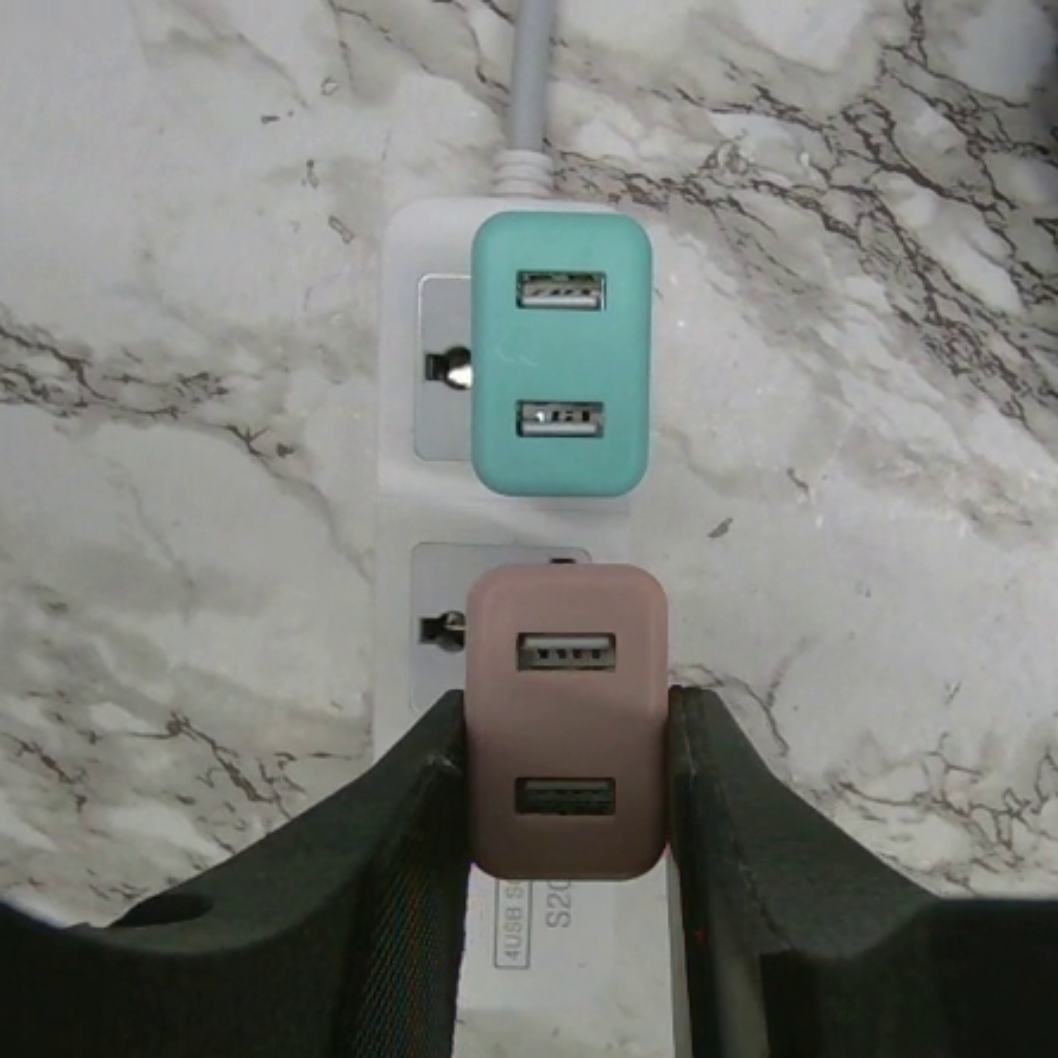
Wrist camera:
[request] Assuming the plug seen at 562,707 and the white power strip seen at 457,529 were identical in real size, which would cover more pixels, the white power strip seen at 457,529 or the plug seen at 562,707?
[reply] the plug
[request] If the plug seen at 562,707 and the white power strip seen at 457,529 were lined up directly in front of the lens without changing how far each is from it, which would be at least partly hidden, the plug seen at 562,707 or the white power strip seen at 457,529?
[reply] the white power strip
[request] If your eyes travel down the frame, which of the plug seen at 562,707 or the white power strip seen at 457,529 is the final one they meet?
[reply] the plug
